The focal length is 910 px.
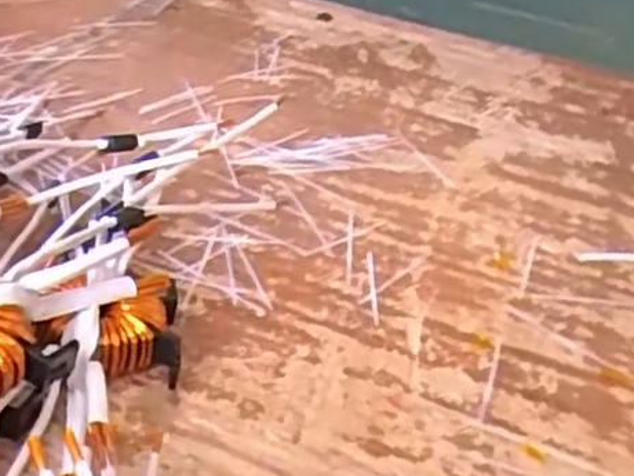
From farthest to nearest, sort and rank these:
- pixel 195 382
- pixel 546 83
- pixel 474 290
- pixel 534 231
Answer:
pixel 546 83 → pixel 534 231 → pixel 474 290 → pixel 195 382

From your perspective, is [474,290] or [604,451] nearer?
[604,451]

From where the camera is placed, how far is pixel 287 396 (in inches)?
25.88

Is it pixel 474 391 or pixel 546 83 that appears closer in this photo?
pixel 474 391

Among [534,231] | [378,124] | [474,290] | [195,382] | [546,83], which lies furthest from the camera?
[546,83]

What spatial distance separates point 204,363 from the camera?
26.32 inches

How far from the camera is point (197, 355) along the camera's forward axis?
2.210ft

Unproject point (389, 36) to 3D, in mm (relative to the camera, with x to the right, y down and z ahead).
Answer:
(102, -291, 1323)

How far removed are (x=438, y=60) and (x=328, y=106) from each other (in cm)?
24.8

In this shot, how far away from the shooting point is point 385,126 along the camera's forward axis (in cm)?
105.0

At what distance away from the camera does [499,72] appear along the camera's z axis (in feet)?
4.091

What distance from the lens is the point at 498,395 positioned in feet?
2.301

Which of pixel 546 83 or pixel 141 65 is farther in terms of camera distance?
pixel 546 83

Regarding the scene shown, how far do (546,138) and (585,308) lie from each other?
33.3 centimetres

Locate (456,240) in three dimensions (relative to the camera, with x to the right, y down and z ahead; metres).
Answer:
(0.131, 0.002, 0.886)

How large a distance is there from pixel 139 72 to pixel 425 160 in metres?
0.357

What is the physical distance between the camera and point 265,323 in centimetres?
72.0

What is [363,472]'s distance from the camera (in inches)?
24.20

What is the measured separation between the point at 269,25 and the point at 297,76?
0.160m

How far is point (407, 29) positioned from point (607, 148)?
380 mm

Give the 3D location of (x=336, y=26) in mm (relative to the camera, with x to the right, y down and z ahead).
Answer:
(27, -299, 1290)

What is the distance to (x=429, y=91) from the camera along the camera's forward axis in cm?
115.9

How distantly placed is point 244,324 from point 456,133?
1.509ft
